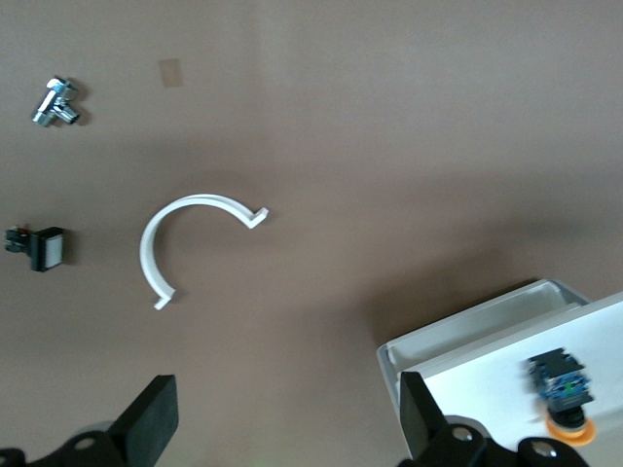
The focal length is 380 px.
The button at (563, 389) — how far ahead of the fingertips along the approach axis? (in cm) 23 centimetres
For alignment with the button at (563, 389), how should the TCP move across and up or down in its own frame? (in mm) 282 millimetres to the right; 125 millimetres down
